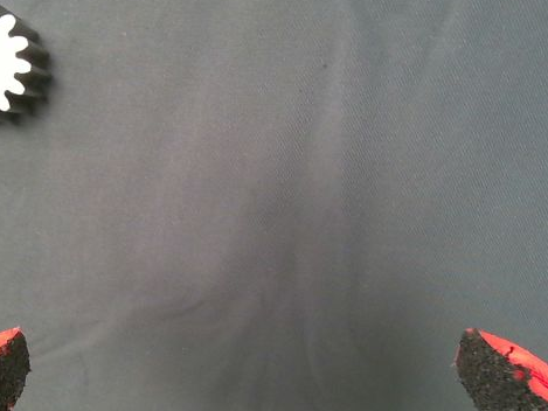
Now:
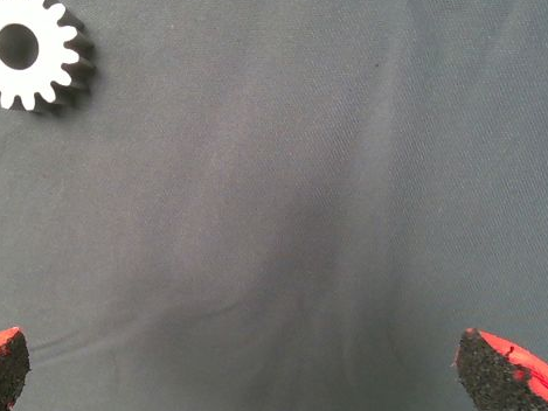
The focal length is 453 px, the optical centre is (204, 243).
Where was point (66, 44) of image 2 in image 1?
[18, 54]
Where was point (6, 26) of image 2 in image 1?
out of view
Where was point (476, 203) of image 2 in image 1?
[428, 196]
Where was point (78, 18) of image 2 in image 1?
[32, 28]
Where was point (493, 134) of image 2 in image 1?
[440, 129]
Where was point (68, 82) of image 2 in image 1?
[21, 91]
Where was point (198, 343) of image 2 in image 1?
[164, 343]
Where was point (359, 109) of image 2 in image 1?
[310, 108]
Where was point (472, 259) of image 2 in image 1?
[427, 251]
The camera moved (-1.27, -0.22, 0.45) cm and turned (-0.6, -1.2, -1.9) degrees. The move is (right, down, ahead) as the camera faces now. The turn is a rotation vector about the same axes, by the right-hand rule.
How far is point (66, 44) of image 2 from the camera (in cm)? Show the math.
Same point in image 1: (18, 54)
Lens distortion: small
Without the rotation = (18, 54) rotated by (0.6, 1.2, 1.9) degrees = (35, 44)
Shift in x = 35 - 66 = -31 px
Pixels from centre = 35 - 204 = -169 px
Depth = (focal length * move right - pixels from centre * move ahead) / shift = (453 * (-1.27) - (-169) * 0.45) / (-31) = (-575.31 - (-76.05)) / (-31) = -499.26 / (-31) = 16.1 cm
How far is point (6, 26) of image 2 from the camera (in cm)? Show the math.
Same point in image 1: out of view, so can't triangulate
Estimated depth ~ 14.9 cm
